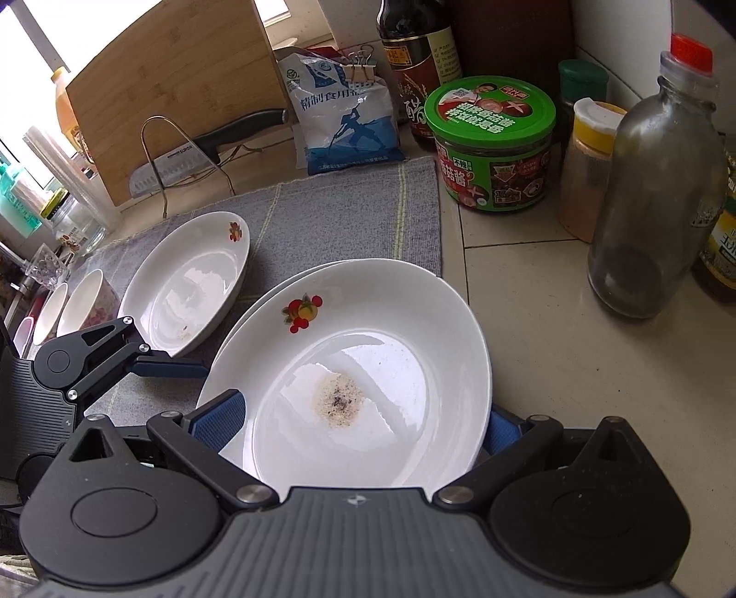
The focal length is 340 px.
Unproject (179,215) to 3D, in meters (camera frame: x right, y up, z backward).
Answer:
(-0.257, 0.144, -0.437)

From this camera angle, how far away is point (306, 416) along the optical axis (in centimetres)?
19.2

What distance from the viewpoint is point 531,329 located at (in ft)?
0.647

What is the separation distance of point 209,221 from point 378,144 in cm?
19.6

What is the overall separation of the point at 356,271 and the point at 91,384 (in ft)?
0.600

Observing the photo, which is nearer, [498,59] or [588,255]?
[588,255]

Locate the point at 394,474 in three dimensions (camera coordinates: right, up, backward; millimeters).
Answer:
(19, -78, -154)

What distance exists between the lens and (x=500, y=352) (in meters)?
0.197

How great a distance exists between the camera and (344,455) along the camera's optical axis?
0.167 metres

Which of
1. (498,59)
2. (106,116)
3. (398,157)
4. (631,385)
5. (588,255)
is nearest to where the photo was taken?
(631,385)

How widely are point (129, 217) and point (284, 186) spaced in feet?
1.302

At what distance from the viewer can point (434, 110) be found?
0.222 meters

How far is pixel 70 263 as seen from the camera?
1.885 feet

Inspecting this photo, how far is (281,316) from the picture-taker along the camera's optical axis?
0.213 metres

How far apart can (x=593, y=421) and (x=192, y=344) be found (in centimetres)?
28.7

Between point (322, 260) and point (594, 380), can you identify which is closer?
point (594, 380)

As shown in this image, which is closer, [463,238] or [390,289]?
[390,289]

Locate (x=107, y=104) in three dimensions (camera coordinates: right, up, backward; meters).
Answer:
(-0.370, 0.314, -0.335)

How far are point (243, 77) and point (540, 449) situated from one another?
436 millimetres

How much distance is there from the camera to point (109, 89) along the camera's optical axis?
1.049ft

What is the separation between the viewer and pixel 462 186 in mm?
247

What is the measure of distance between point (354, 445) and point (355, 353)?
0.055m

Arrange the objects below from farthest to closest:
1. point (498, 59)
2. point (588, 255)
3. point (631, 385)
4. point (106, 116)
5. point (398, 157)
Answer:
point (106, 116)
point (398, 157)
point (498, 59)
point (588, 255)
point (631, 385)
